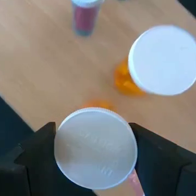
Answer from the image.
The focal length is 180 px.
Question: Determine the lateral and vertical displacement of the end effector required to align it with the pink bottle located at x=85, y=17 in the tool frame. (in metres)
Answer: Left by 0.003 metres, up by 0.070 metres.

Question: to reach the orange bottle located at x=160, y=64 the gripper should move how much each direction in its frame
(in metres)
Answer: Right by 0.044 metres, up by 0.038 metres, forward by 0.016 metres.

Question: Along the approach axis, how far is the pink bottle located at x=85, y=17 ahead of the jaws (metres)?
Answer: 0.064 metres.

